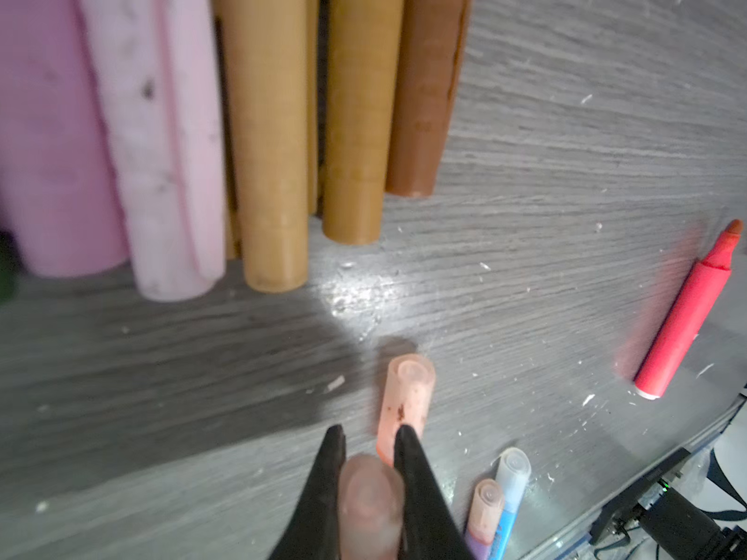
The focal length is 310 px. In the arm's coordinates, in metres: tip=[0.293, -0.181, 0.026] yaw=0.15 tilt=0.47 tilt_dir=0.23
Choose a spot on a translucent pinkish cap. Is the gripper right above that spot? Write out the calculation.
Translucent pinkish cap: at (369, 499)
Going straight down, the gripper lands at: (347, 414)
Gap right in the picture ~ -0.009 m (measured parallel to the ground, though from here the point appears right of the landing spot)
Gap up in the picture ~ 0.013 m (measured parallel to the ground, though from here the point appears below the landing spot)
Picture right, in the arm's axes = (cos(yaw), sin(yaw)) = (cos(0.15), sin(0.15)) = (0.989, 0.149)
Picture up, in the arm's axes = (-sin(yaw), cos(yaw)) = (-0.149, 0.989)
Move = gap right * picture right + gap up * picture up = -0.009 * (0.989, 0.149) + 0.013 * (-0.149, 0.989) = (-0.011, 0.012) m
Target = tip + move = (0.293, -0.181) + (-0.011, 0.012) = (0.282, -0.169) m
Distance to move = sqrt((-0.011)**2 + 0.012**2) = 0.016 m
Lined up (within 0.02 m)? 0.016 < 0.02, so yes
